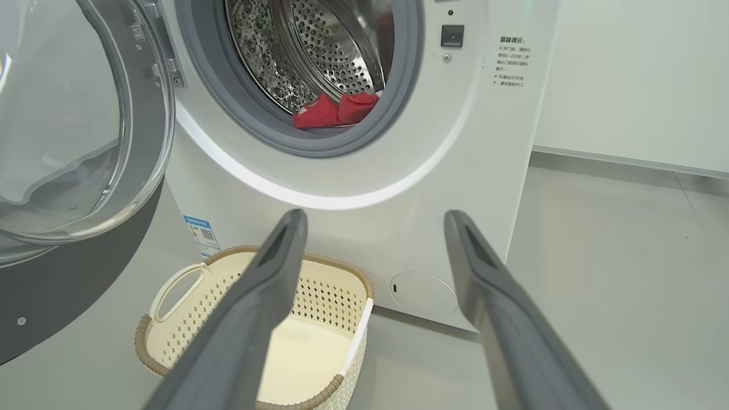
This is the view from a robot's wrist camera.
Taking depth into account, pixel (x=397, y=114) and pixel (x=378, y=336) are 14 in apart.
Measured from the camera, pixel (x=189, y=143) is 20 in away.
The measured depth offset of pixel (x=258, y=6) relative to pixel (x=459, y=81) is 12 in.
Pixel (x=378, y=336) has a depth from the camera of 22 in.
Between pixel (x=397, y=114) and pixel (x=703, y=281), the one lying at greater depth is pixel (x=703, y=281).
